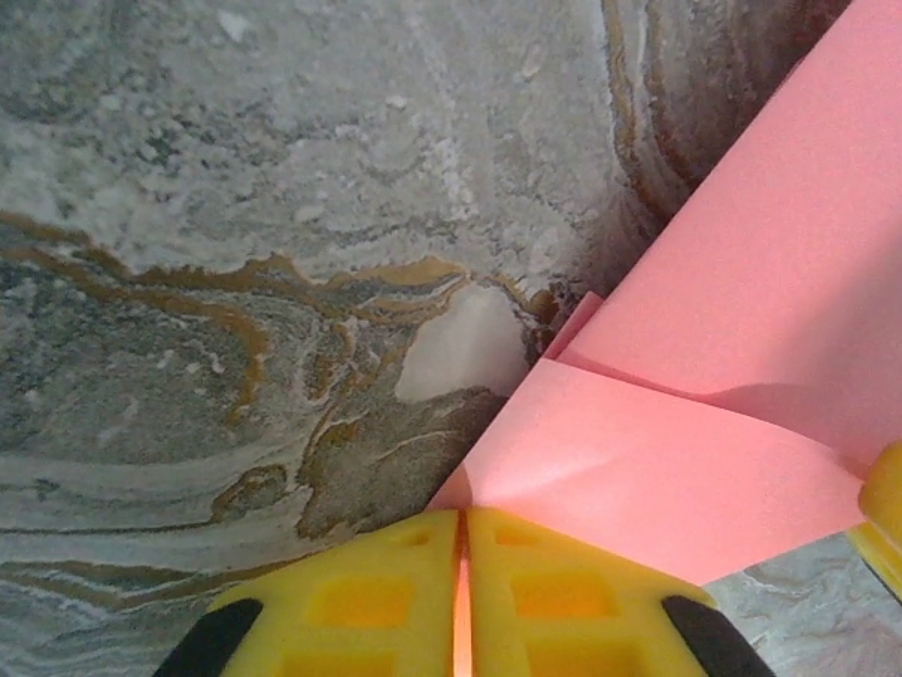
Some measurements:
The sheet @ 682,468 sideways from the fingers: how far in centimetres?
4.0 cm right, approximately.
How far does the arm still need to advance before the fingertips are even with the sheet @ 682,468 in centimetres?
Approximately 1.4 cm.
